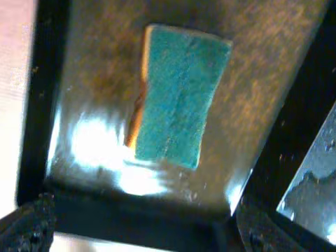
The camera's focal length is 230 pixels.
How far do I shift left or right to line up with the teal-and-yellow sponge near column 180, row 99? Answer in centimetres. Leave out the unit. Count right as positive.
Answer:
2.2
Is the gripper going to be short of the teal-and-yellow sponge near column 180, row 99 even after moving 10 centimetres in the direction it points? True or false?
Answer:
false
